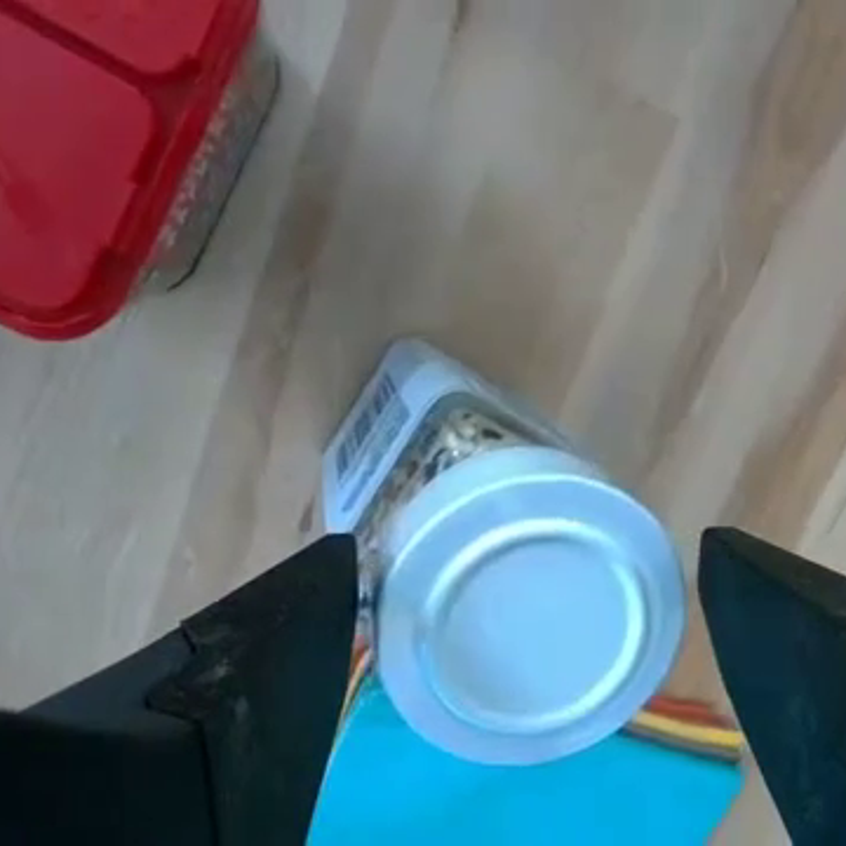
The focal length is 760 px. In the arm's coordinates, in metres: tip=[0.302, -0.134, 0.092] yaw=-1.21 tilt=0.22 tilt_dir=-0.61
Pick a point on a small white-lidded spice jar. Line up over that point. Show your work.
Small white-lidded spice jar: at (520, 560)
Going straight down, the gripper lands at: (519, 562)
Error right in the picture ~ -0.003 m
Error up in the picture ~ 0.006 m
Picture right, in the arm's axes = (cos(yaw), sin(yaw)) = (cos(-1.21), sin(-1.21)) = (0.353, -0.936)
Picture up, in the arm's axes = (-sin(yaw), cos(yaw)) = (0.936, 0.353)
Move = error right * picture right + error up * picture up = -0.003 * (0.353, -0.936) + 0.006 * (0.936, 0.353) = (0.005, 0.005) m
Target = tip + move = (0.302, -0.134) + (0.005, 0.005) = (0.307, -0.129) m
Length of the move = sqrt(0.005**2 + 0.005**2) = 0.007 m
Lined up before moving (within 0.02 m)? 0.007 < 0.02, so yes
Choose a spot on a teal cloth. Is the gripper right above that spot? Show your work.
Teal cloth: at (628, 795)
Going straight down, the gripper lands at: (519, 562)
Error right in the picture ~ 0.061 m
Error up in the picture ~ -0.119 m
Picture right, in the arm's axes = (cos(yaw), sin(yaw)) = (cos(-1.21), sin(-1.21)) = (0.353, -0.936)
Picture up, in the arm's axes = (-sin(yaw), cos(yaw)) = (0.936, 0.353)
Move = error right * picture right + error up * picture up = 0.061 * (0.353, -0.936) + (-0.119) * (0.936, 0.353) = (-0.090, -0.099) m
Target = tip + move = (0.302, -0.134) + (-0.090, -0.099) = (0.212, -0.233) m
Length of the move = sqrt((-0.090)**2 + (-0.099)**2) = 0.134 m
Lined up (within 0.02 m)? 0.134 >= 0.02, so no
